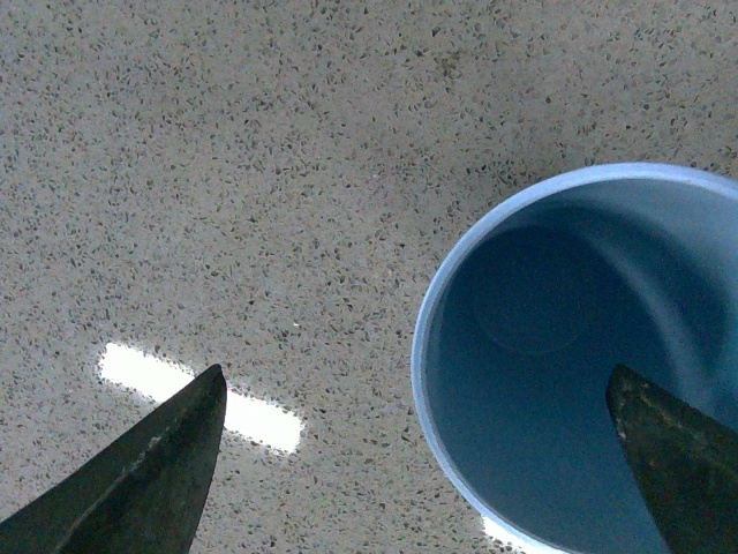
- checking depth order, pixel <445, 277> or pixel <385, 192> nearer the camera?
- pixel <445, 277>
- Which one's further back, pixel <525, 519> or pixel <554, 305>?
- pixel <554, 305>
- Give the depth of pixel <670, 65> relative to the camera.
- around 16.7 cm
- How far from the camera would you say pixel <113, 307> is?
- around 21.6 cm
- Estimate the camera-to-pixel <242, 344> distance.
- around 20.6 cm
